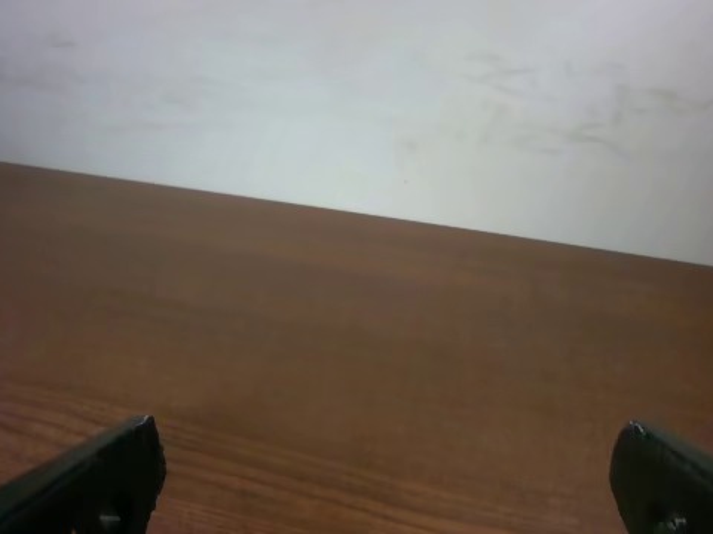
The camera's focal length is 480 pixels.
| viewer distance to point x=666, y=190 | 53.7cm |
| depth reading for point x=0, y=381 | 34.9cm |
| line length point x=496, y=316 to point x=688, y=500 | 38.7cm |
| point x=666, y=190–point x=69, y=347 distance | 62.1cm |
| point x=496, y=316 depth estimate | 44.7cm |
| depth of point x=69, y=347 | 38.3cm |
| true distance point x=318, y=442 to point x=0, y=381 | 22.8cm |
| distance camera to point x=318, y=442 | 31.2cm |
